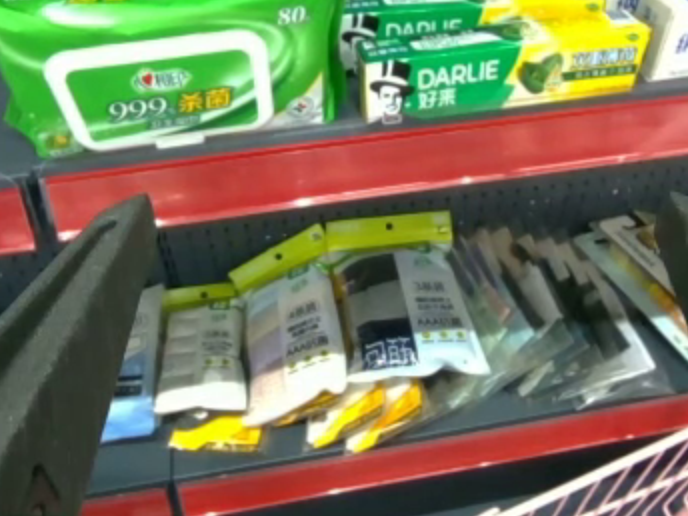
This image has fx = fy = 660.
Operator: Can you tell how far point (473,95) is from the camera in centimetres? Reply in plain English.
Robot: The camera is separated from point (473,95) by 42.9 cm.
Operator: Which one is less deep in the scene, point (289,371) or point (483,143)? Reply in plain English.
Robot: In the comparison between point (289,371) and point (483,143), the closer to the camera is point (483,143).
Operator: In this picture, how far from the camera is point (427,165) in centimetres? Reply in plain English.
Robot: Relative to the camera, point (427,165) sits at a depth of 44.6 cm.
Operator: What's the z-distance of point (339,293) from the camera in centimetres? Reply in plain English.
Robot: By my estimate, point (339,293) is 85.8 cm from the camera.
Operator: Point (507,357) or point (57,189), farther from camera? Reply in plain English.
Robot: Of point (507,357) and point (57,189), the one with the larger depth is point (507,357).
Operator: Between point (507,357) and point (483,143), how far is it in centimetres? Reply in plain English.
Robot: From point (483,143) to point (507,357) it is 51.3 cm.
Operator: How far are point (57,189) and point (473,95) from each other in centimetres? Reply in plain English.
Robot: The segment joining point (57,189) and point (473,95) has a length of 26.9 cm.
